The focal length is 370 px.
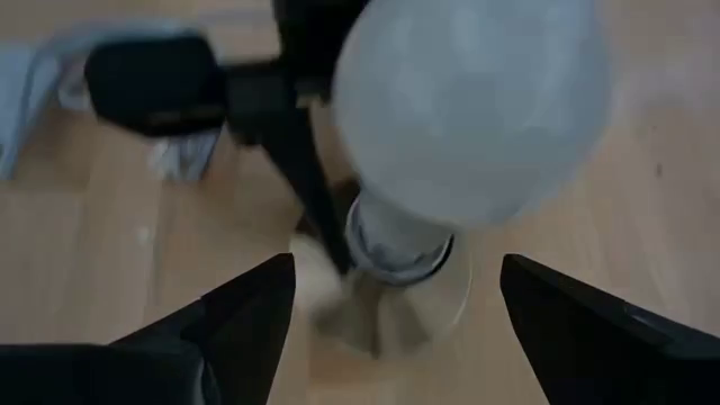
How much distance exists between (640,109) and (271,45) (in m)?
0.253

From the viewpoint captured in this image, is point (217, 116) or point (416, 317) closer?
point (217, 116)

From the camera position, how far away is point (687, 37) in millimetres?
270

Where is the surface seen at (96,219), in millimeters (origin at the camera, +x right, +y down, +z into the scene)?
(-147, 8, 198)

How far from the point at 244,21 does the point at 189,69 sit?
0.508 feet

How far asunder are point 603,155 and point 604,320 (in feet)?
0.679

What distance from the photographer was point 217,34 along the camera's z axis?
24.5 cm

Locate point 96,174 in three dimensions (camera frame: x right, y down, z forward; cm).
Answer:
(-15.3, -1.7, 20.7)

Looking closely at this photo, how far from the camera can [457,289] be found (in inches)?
7.82

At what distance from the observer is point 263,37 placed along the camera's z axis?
245 millimetres

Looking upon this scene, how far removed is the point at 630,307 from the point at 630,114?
0.758ft

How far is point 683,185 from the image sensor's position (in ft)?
0.750

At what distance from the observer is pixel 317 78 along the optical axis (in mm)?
136

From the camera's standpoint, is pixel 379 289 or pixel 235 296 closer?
pixel 235 296

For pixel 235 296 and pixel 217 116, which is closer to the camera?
pixel 235 296

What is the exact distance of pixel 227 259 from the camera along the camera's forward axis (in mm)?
196

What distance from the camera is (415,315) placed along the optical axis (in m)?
0.193
